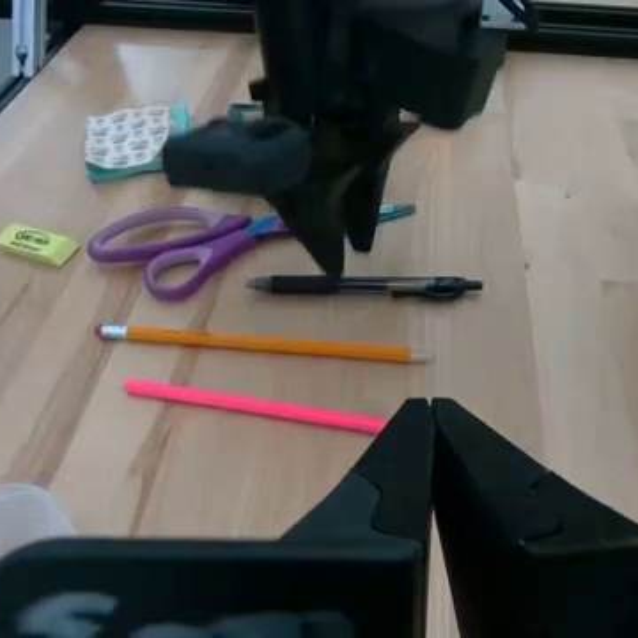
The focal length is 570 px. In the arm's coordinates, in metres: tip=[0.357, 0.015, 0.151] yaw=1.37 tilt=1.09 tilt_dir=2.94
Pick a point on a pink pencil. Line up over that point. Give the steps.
Pink pencil: at (146, 389)
Going straight down, the gripper lands at: (395, 633)
Error right in the picture ~ -0.127 m
Error up in the picture ~ 0.111 m
Picture right, in the arm's axes = (cos(yaw), sin(yaw)) = (cos(1.37), sin(1.37)) = (0.199, 0.980)
Picture up, in the arm's axes = (-sin(yaw), cos(yaw)) = (-0.980, 0.199)
Move = error right * picture right + error up * picture up = -0.127 * (0.199, 0.980) + 0.111 * (-0.980, 0.199) = (-0.134, -0.102) m
Goal = tip + move = (0.357, 0.015) + (-0.134, -0.102) = (0.223, -0.087) m
Distance to move = sqrt((-0.134)**2 + (-0.102)**2) = 0.168 m
Lined up to begin with (within 0.02 m)? 0.168 >= 0.02, so no
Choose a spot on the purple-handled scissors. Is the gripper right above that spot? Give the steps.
Purple-handled scissors: at (233, 233)
Going straight down, the gripper lands at: (395, 633)
Error right in the picture ~ -0.099 m
Error up in the picture ~ 0.226 m
Picture right, in the arm's axes = (cos(yaw), sin(yaw)) = (cos(1.37), sin(1.37)) = (0.199, 0.980)
Picture up, in the arm's axes = (-sin(yaw), cos(yaw)) = (-0.980, 0.199)
Move = error right * picture right + error up * picture up = -0.099 * (0.199, 0.980) + 0.226 * (-0.980, 0.199) = (-0.241, -0.052) m
Goal = tip + move = (0.357, 0.015) + (-0.241, -0.052) = (0.116, -0.037) m
Distance to move = sqrt((-0.241)**2 + (-0.052)**2) = 0.247 m
Lined up (within 0.02 m)? 0.247 >= 0.02, so no
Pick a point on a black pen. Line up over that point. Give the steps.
Black pen: at (445, 289)
Going straight down, the gripper lands at: (395, 633)
Error right in the picture ~ 0.034 m
Error up in the picture ~ 0.183 m
Picture right, in the arm's axes = (cos(yaw), sin(yaw)) = (cos(1.37), sin(1.37)) = (0.199, 0.980)
Picture up, in the arm's axes = (-sin(yaw), cos(yaw)) = (-0.980, 0.199)
Move = error right * picture right + error up * picture up = 0.034 * (0.199, 0.980) + 0.183 * (-0.980, 0.199) = (-0.173, 0.070) m
Goal = tip + move = (0.357, 0.015) + (-0.173, 0.070) = (0.184, 0.085) m
Distance to move = sqrt((-0.173)**2 + 0.070**2) = 0.187 m
Lined up to begin with (within 0.02 m)? 0.187 >= 0.02, so no
